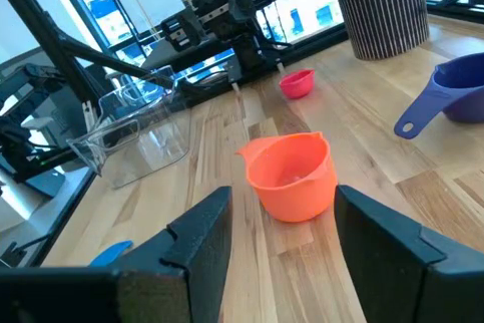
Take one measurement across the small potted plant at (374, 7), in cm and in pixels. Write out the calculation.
Physical span ≈ 12.8 cm
Edge pixels: (342, 11), (425, 1)
Span in the image = √((425 − 342)² + (11 − 1)²) = 84 px
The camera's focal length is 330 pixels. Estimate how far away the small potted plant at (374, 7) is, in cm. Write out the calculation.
Distance = focal length × physical span / span in the image = 330 × 12.8 / 84 = 50.3 cm
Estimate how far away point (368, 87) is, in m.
0.49
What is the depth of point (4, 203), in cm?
269.6
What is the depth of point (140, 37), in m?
3.42
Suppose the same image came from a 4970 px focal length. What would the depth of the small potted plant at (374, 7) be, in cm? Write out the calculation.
Distance = focal length × physical span / span in the image = 4970 × 12.8 / 84 = 757.3 cm
